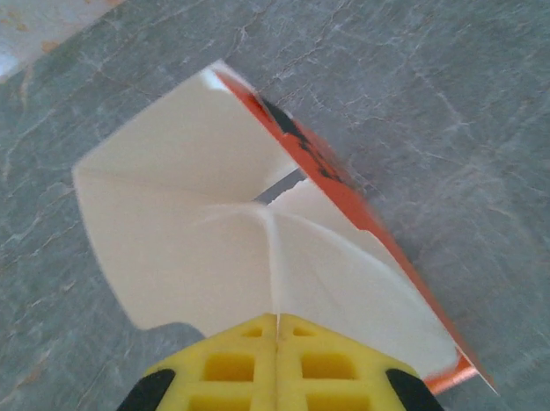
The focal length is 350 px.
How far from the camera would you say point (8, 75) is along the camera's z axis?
1.004 ft

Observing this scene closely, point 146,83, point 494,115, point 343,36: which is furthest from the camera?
point 146,83

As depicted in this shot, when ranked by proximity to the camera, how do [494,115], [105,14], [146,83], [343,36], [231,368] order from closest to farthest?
[231,368]
[494,115]
[343,36]
[146,83]
[105,14]

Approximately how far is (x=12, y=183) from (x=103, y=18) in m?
0.156

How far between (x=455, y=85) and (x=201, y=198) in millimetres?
166

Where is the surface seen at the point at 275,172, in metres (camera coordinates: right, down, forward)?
(0.000, -0.020, 0.210)

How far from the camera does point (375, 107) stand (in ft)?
0.656

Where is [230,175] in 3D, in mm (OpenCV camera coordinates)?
(-29, -19, 219)

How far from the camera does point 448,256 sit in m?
0.176

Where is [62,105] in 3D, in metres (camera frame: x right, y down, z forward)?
(-0.174, -0.082, 0.280)

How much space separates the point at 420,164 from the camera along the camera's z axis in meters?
0.187

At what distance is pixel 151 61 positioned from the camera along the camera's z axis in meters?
0.258

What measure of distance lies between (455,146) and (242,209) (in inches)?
5.00

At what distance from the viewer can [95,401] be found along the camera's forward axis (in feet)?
0.749

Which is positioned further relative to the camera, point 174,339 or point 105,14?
point 105,14

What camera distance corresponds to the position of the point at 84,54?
0.923ft

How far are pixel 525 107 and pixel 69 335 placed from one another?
0.317 metres

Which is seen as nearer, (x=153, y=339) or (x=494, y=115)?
(x=494, y=115)

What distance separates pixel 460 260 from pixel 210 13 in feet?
0.760

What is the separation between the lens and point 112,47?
0.273m

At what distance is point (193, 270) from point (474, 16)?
0.731 ft

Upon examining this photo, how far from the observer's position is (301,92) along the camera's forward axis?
0.708ft
